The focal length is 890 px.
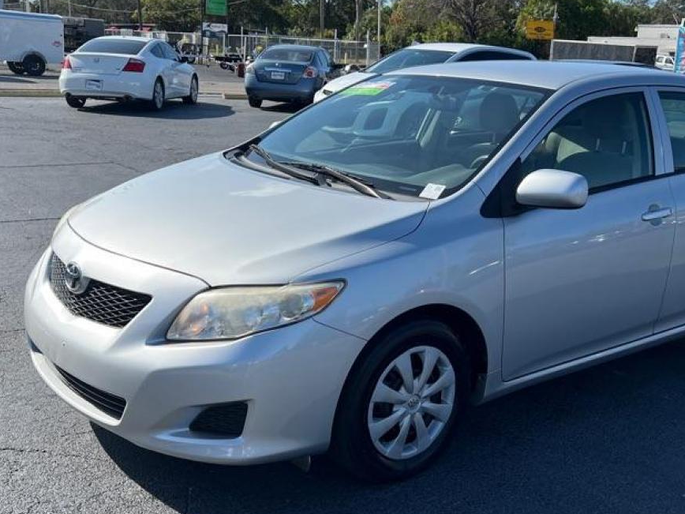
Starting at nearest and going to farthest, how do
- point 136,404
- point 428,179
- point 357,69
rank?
point 136,404 → point 428,179 → point 357,69

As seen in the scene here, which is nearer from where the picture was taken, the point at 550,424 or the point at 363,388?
the point at 363,388

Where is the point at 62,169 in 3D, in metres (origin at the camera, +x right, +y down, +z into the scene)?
(-3.41, -1.07, 11.11)

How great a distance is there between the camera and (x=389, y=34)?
242 feet

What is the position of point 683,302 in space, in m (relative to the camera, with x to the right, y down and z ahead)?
(1.87, 0.25, 4.78)

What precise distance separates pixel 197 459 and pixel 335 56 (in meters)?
47.2

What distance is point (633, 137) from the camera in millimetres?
4574

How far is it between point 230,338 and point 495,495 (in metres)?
1.32

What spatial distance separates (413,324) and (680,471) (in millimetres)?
1487

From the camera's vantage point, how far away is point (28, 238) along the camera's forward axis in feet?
24.8

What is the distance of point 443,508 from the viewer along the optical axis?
11.5 feet

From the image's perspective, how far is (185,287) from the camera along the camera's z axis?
3285 millimetres

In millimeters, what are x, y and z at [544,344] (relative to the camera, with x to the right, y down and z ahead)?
(937, 407, 4068)

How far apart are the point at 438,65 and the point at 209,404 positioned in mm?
2673

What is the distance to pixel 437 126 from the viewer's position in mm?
4438

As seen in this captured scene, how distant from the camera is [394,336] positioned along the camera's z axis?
345 cm

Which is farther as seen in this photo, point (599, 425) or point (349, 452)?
point (599, 425)

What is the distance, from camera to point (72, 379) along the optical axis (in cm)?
359

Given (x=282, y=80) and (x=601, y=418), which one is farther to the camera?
(x=282, y=80)

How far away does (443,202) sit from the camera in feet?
12.3

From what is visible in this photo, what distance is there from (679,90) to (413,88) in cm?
150

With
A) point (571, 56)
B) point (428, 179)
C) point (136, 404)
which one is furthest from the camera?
point (571, 56)

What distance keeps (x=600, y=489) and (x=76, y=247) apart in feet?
8.01
